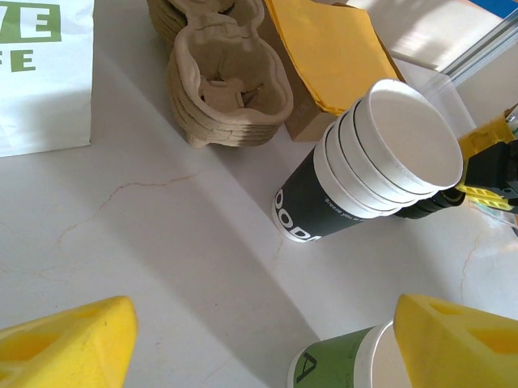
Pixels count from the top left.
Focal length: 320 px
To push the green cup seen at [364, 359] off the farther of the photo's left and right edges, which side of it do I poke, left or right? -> right
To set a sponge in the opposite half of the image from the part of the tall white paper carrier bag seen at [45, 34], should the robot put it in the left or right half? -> right
